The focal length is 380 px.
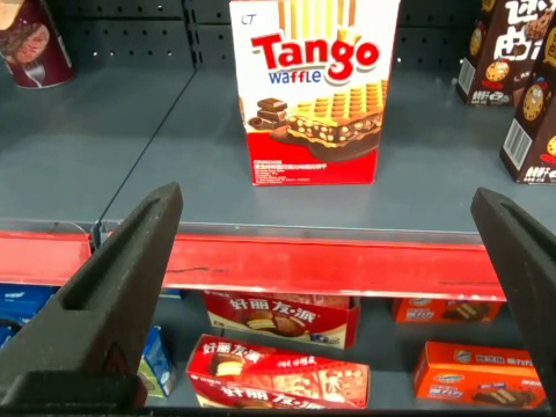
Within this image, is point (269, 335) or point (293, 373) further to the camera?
point (269, 335)

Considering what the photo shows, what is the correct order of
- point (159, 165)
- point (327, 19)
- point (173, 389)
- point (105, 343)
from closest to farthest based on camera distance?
point (105, 343) → point (327, 19) → point (159, 165) → point (173, 389)

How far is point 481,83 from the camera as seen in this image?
34.9 cm

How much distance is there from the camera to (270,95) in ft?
0.798

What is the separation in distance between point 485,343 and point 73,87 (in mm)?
666

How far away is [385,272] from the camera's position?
0.808ft

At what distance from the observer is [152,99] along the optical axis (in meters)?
0.407

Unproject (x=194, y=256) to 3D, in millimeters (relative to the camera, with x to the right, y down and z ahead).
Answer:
(-57, 33, 261)

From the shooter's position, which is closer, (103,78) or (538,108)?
(538,108)

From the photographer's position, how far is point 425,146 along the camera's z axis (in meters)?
0.315

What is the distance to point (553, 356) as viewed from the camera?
0.260 feet

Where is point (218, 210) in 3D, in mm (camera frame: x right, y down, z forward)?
(-42, 1, 267)

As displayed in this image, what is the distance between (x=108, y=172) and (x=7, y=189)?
0.239 feet

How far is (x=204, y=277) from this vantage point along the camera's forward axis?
0.264 meters

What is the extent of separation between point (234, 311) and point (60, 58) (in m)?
0.404

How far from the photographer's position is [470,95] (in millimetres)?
359

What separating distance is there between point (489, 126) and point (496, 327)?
402 mm

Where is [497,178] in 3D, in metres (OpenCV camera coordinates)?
(0.168, -0.023, 0.278)

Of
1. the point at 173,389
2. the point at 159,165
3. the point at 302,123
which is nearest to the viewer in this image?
the point at 302,123

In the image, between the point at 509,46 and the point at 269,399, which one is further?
the point at 269,399

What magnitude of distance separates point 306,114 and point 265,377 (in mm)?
349

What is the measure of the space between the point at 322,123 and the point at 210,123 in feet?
0.489

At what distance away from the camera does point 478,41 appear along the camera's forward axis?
336mm
